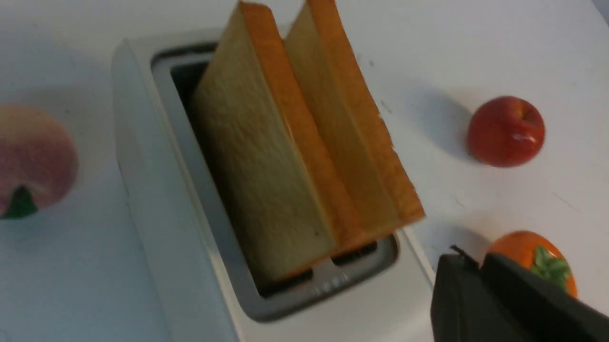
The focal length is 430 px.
Verify: the table at [71, 284] has smaller depth from the camera than the persimmon at [518, 242]. Yes or no?
Answer:
yes
Measure how far the apple at [506, 131] and the bread machine at [157, 214] are from each other.
Answer:
I'd say 37.0 cm.
What's the spatial distance between the spot at pixel [393, 297] and the persimmon at [518, 242]?
Answer:
Around 24.7 cm.
Tell me which of the spot at pixel [463, 137] and the bread machine at [157, 214] is more distant from the lens.
Answer:
The spot at pixel [463, 137], by depth.
In terms of distance to the camera, which is greater: the apple at [506, 131] or the spot at pixel [393, 297]?
Answer:
The apple at [506, 131] is more distant.
Based on this photo, what's the distance between the table at [71, 284] and the spot at pixel [569, 180]?
Answer:
It's about 57.4 cm.
Tell me how far it is between the spot at pixel [585, 105] and the spot at pixel [463, 172].
Answer:
About 29.4 cm, straight-line.
